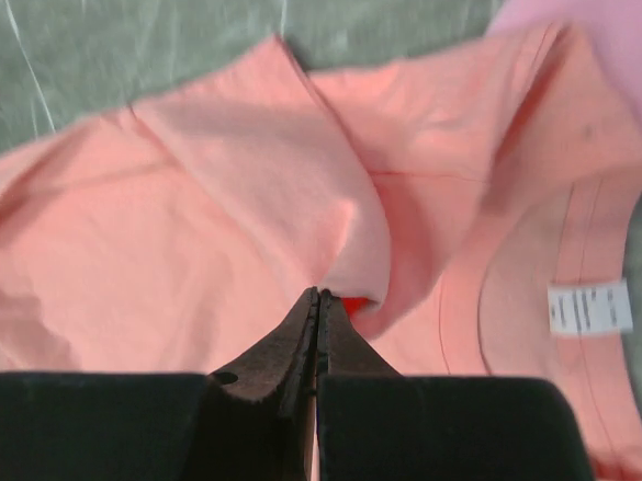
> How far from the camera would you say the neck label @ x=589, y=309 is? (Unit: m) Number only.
0.211
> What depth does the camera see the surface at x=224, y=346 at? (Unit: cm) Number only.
29.4
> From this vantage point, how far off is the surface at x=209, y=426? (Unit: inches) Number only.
1.4
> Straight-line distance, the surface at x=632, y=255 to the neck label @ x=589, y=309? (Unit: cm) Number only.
3.3
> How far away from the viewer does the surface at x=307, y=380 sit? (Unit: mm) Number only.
73
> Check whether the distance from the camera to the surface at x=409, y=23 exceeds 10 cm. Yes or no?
Yes
